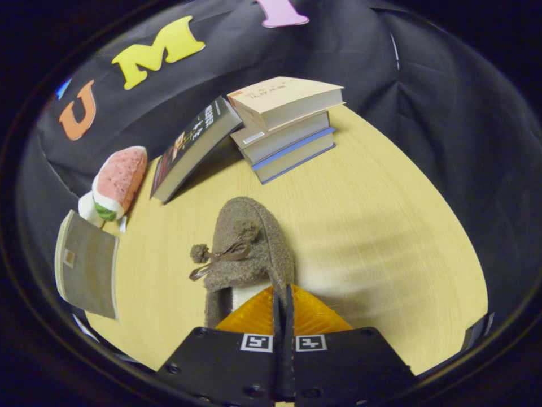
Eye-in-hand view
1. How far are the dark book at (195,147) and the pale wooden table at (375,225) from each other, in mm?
They're about 319 mm apart.
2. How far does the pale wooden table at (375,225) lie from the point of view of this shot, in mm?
The depth is 200 mm.
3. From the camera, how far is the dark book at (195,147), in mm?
Around 294 mm.
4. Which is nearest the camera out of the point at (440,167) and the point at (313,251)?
It's the point at (313,251).
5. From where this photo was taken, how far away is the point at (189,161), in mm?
313 mm from the camera.
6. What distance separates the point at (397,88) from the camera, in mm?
It's about 468 mm away.
